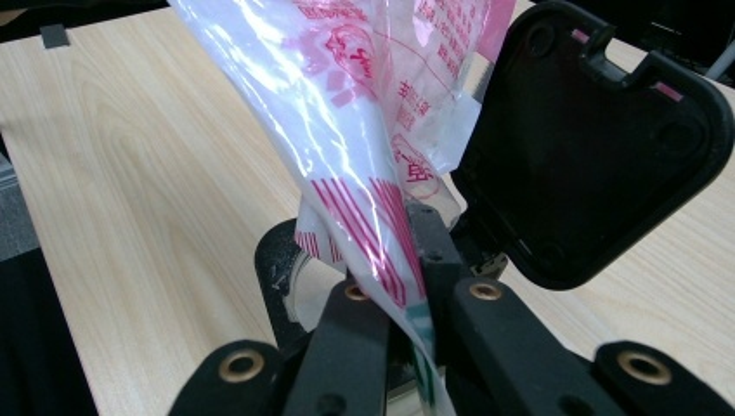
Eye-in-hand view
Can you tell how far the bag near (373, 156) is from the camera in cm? Approx. 7.4 cm
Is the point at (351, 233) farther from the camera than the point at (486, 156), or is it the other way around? The point at (486, 156)
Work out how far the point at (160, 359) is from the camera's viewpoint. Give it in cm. Approx. 19.3 cm
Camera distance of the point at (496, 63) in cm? Approx. 12.0 cm
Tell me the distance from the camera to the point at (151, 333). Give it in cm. Approx. 20.1 cm
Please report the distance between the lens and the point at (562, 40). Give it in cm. Approx. 10.7 cm
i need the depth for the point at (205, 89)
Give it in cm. Approx. 34.1 cm
